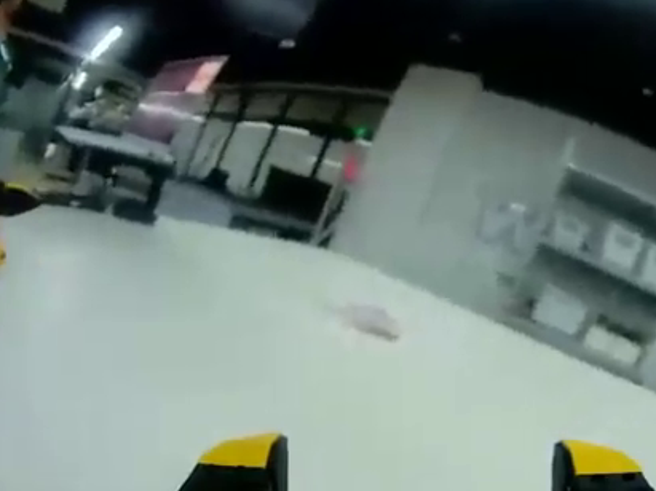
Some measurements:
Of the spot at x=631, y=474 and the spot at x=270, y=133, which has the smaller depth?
spot at x=631, y=474
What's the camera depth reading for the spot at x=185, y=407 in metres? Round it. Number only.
0.2
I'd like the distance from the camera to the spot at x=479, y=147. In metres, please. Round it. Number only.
2.7
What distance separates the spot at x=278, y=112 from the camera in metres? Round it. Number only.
4.1
